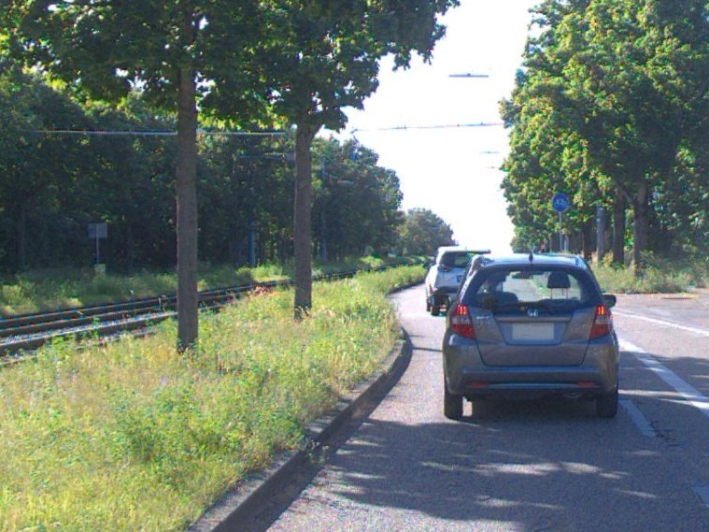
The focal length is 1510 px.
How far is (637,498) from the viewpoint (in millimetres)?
9577

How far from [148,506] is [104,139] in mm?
71219

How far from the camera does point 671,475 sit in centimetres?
1054

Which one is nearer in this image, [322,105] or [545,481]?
[545,481]

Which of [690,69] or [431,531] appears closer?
[431,531]

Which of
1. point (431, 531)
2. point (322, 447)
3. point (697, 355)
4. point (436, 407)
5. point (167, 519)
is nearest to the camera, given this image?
point (167, 519)

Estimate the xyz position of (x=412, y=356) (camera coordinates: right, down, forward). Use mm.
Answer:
(874, 1294, 22614)

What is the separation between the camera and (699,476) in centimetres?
1049

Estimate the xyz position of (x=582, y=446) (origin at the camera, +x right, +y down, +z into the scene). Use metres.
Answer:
(1.88, 1.42, 12.35)

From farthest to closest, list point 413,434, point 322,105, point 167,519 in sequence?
point 322,105 → point 413,434 → point 167,519

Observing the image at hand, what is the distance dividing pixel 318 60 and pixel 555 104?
2503 cm

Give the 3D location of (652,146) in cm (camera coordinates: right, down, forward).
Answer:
(1079, -413, 5389)

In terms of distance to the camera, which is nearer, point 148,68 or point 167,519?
point 167,519

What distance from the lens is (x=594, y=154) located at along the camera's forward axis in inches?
1883

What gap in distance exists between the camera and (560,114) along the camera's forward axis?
4722cm

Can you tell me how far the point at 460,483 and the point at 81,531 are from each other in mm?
3949

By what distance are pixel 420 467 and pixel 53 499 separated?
12.8 ft

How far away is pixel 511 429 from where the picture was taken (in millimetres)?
13503

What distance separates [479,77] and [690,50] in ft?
43.9

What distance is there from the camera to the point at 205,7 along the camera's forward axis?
1598 cm

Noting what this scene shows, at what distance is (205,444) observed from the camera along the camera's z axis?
9.90 metres

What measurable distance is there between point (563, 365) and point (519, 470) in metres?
2.49

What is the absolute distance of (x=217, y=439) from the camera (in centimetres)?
998
